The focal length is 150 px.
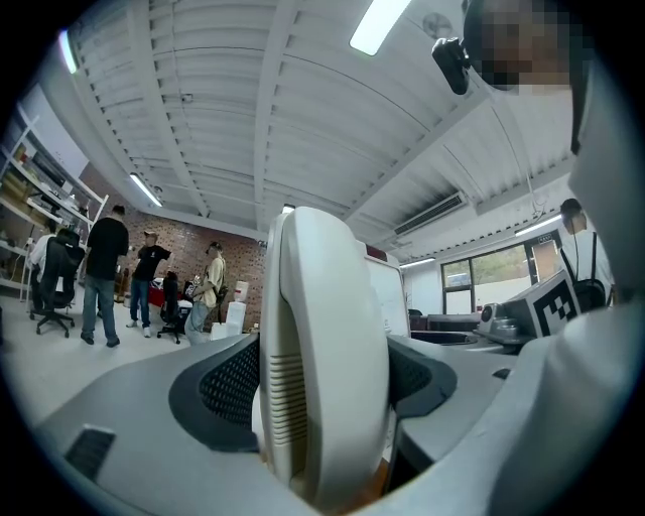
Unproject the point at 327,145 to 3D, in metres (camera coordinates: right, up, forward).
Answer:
(0.064, 1.305, 1.562)

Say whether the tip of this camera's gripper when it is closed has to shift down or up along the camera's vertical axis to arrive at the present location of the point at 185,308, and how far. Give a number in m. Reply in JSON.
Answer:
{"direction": "down", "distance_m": 0.817}

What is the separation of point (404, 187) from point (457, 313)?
3.841m

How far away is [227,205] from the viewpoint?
9.686 ft

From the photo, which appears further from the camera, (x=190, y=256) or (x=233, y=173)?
(x=190, y=256)

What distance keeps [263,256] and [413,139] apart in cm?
352.1

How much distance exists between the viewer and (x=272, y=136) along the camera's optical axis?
1.484m

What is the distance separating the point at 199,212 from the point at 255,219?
5.067ft

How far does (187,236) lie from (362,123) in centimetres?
408.8

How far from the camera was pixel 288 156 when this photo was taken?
1.768 meters

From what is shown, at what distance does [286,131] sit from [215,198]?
7.412 ft

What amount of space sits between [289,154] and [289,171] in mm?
308

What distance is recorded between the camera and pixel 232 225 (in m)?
3.399

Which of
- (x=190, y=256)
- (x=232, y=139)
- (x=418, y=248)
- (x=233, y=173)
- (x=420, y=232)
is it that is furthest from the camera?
(x=418, y=248)

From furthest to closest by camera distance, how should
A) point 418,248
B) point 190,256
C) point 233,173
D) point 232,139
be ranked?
point 418,248 > point 190,256 > point 233,173 > point 232,139

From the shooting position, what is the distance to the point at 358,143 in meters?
1.479

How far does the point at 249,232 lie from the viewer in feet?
11.522

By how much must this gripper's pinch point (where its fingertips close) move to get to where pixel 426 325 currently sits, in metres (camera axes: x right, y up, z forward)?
(1.085, -0.663, 1.210)

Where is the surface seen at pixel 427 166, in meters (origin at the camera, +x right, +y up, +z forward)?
(1.352, 1.142, 1.543)

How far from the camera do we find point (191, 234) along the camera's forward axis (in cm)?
299.0

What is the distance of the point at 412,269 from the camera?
15.345ft

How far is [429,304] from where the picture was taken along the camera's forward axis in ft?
12.769

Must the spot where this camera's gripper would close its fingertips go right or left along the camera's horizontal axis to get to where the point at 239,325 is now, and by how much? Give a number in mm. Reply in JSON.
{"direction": "left", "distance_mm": 1583}

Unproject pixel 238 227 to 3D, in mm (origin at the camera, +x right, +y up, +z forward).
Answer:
(-2046, 715, 3442)

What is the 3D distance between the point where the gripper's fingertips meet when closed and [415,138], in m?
2.039

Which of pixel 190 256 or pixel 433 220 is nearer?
pixel 433 220

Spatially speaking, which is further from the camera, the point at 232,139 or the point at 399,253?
the point at 399,253
